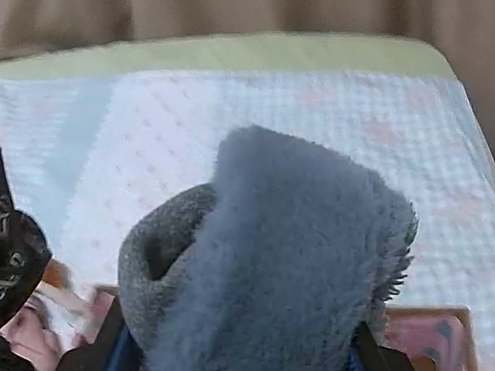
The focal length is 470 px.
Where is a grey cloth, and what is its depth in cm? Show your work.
Position in the image: (249, 282)
Edge pixels: (119, 255), (353, 330)
Size in the image = sqrt((353 - 119)^2 + (330 - 255)^2) = 246 px
Actual size ≈ 5.4 cm
Distance from the camera = focal length * actual size / size in the image = 470 * 5.4 / 246 = 10.3 cm
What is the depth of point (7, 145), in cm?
69.5
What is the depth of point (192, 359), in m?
0.092
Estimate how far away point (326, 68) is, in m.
0.726
